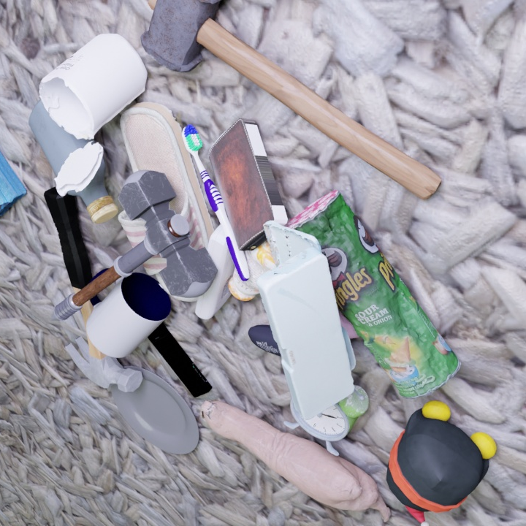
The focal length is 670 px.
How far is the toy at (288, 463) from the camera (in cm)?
91.0
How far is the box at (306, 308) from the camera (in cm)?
67.0
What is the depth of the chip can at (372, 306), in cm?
68.3
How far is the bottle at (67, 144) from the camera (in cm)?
82.2
